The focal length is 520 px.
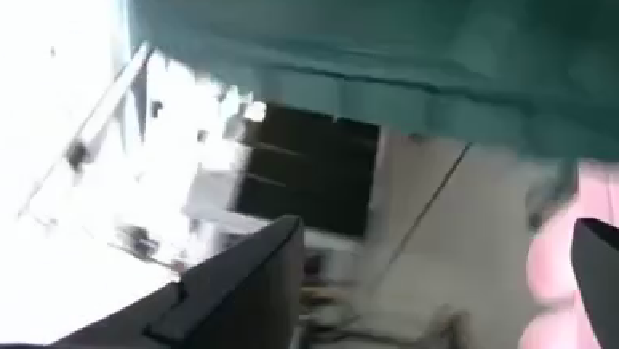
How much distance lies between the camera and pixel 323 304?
338.6 cm

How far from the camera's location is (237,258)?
86 millimetres

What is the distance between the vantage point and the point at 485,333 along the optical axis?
8.495 feet

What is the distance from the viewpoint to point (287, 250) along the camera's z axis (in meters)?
0.09

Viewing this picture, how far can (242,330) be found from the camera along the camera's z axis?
7.6 centimetres

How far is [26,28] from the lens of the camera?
3307 mm

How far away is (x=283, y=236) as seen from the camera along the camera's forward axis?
9.5cm

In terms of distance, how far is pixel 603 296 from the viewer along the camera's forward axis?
3.40 inches

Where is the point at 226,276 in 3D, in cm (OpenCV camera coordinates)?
(-1.2, 1.5, 7.9)

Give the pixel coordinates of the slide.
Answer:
[517,31]
